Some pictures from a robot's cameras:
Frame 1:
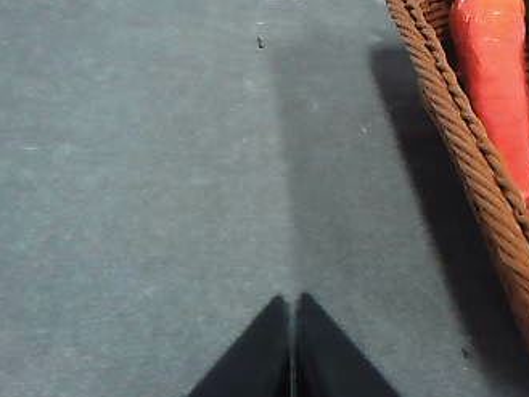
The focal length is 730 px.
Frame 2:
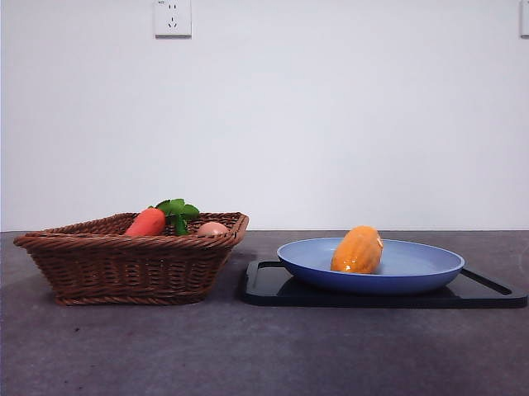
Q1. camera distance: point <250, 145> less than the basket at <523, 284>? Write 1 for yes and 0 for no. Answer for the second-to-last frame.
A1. 0

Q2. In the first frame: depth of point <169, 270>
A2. About 0.305m

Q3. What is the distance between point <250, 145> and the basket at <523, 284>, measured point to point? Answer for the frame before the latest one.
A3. About 0.193m

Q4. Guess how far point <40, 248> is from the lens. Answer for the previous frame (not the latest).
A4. About 0.313m

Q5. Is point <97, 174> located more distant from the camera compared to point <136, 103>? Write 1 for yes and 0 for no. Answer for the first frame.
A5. 0

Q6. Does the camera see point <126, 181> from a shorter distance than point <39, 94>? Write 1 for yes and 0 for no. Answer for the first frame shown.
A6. 1

